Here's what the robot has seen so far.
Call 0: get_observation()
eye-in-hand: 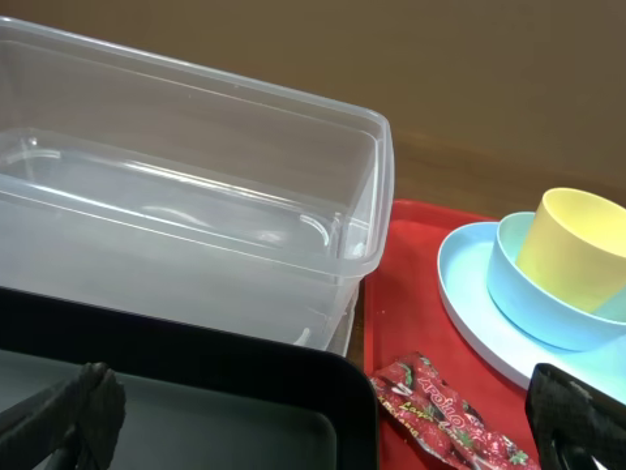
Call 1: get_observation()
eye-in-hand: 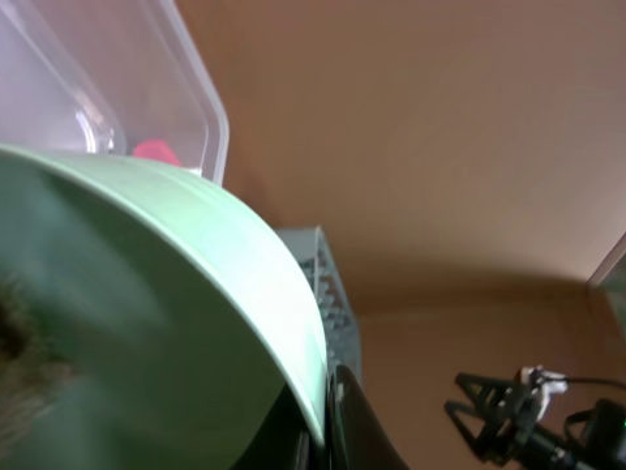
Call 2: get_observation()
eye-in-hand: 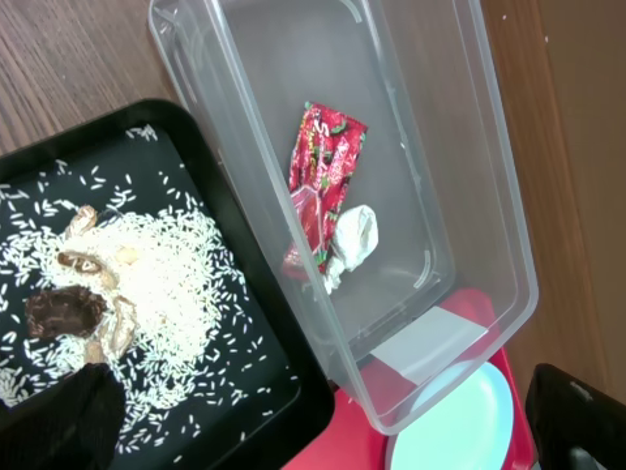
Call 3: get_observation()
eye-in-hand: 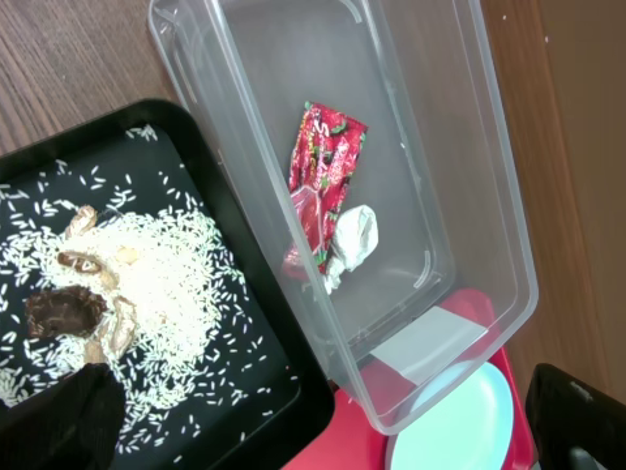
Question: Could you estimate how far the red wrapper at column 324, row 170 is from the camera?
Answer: 33.0 cm, roughly.

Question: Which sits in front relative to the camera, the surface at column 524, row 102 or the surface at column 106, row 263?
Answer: The surface at column 106, row 263, I think.

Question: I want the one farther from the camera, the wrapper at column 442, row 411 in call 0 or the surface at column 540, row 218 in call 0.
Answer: The surface at column 540, row 218 in call 0 lies farther out.

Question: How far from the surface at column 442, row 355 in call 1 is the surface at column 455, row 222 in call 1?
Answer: Roughly 47.4 cm in a straight line.

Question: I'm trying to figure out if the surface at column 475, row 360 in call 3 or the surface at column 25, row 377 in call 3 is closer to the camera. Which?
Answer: Closer: the surface at column 25, row 377 in call 3

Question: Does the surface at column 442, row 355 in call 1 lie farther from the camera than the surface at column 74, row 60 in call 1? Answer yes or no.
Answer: yes

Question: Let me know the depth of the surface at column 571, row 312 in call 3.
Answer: Depth: 56.4 cm.

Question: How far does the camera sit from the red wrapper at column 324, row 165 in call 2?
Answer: It's 33.0 cm away.

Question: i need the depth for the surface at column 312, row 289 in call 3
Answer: Estimated at 24.2 cm.

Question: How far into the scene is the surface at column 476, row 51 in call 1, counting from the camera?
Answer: About 58.5 cm from the camera.

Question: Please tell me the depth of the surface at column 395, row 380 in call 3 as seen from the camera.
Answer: 31.4 cm, roughly.

